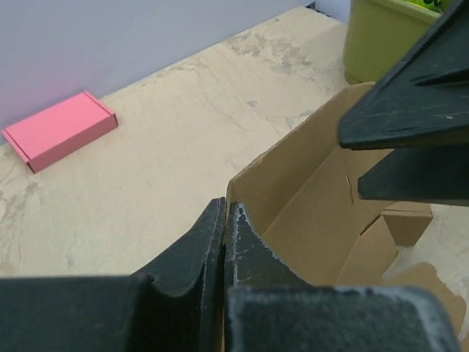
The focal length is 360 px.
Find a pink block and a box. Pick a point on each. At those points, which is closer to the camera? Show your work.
Pink block: pixel (48, 136), depth ≈ 47.6 cm
Box: pixel (335, 238), depth ≈ 26.3 cm
Depths: 26.3 < 47.6
Closer to the camera: box
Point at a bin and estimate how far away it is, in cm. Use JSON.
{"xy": [386, 24], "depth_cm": 48.1}
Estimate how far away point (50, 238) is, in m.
0.397
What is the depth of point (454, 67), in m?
0.131
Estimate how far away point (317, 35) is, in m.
0.722
